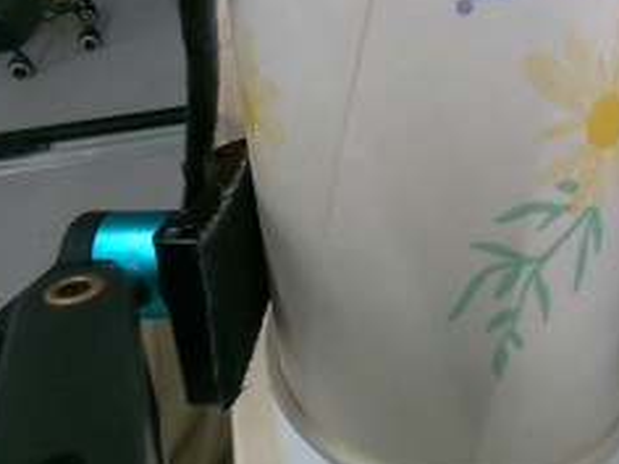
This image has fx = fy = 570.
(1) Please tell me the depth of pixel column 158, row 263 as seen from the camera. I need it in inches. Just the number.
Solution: 3.2
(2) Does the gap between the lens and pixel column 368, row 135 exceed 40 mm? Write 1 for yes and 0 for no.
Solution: 1
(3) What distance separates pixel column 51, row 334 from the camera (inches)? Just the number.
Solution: 2.6
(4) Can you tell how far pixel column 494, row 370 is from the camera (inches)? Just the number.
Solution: 3.1
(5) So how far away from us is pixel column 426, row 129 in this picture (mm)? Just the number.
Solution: 66
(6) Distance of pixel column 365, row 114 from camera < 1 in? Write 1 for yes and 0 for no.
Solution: 0
